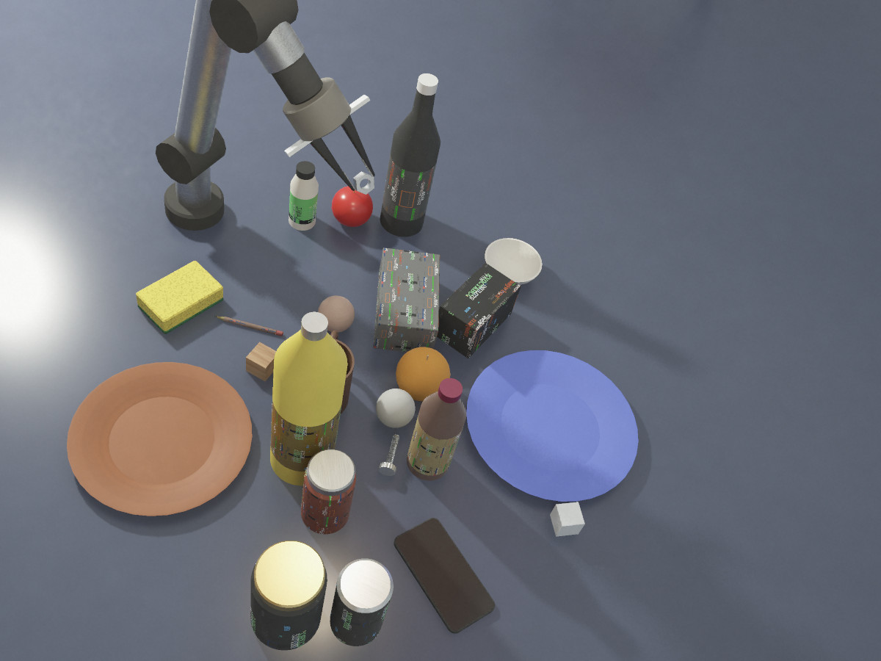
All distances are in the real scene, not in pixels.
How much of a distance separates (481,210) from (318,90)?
1.788ft

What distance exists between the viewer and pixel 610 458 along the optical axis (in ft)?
4.45

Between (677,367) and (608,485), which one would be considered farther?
(677,367)

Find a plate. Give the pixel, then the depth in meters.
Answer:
(159,438), 1.262 meters

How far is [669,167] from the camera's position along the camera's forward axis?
181.0 cm

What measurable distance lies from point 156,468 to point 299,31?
40.41 inches

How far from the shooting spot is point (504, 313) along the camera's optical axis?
4.824 feet

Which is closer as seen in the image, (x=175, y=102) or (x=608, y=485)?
(x=608, y=485)

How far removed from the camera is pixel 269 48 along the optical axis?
111.3 centimetres

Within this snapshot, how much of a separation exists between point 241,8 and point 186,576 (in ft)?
2.28

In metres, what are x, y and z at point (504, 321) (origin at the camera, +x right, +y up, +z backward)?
(0.104, 0.015, -1.497)

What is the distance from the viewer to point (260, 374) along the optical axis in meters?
1.34

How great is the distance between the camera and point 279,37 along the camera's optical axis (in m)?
1.11

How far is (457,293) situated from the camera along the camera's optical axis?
1.42 meters

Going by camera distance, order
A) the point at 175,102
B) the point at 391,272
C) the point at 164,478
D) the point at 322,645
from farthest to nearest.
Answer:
the point at 175,102 > the point at 391,272 > the point at 164,478 > the point at 322,645

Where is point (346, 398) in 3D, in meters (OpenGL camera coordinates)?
(-0.136, -0.098, -1.319)

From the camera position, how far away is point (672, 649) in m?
1.21

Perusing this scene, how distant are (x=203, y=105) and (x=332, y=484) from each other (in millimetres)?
577
